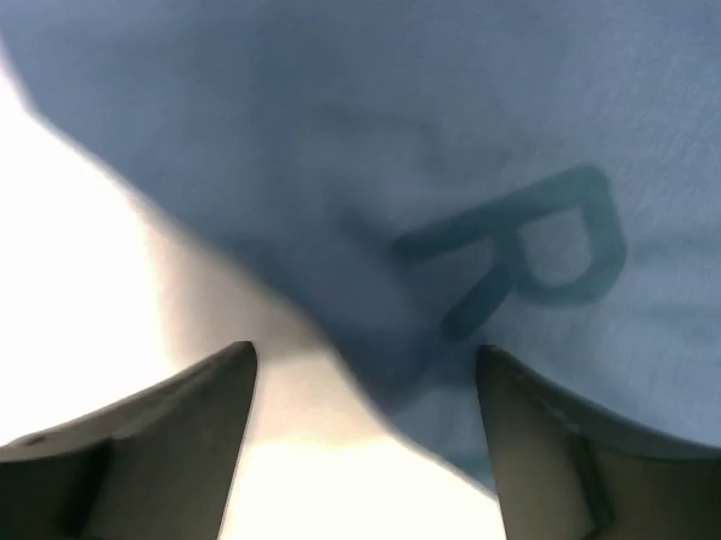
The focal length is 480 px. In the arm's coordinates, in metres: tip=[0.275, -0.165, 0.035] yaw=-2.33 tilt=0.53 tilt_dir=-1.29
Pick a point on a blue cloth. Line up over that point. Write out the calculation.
Blue cloth: pixel (416, 194)
Where the gripper would land: (356, 335)
Offset right in the image ≈ 0.018 m
Offset up in the image ≈ 0.048 m
Image right, in the arm's axes = (cos(yaw), sin(yaw)) = (cos(-2.33), sin(-2.33)) = (-0.688, -0.725)
Image up, in the arm's axes = (-sin(yaw), cos(yaw)) = (0.725, -0.688)
Move = offset right × image right + offset up × image up = 0.018 × (-0.688, -0.725) + 0.048 × (0.725, -0.688) = (0.022, -0.046) m
New position = tip + move = (0.275, -0.165) + (0.022, -0.046) = (0.297, -0.211) m
Distance to move = √(0.022² + (-0.046)²) = 0.051 m
Lined up before the move (within 0.02 m)? 0.051 ≥ 0.02, so no
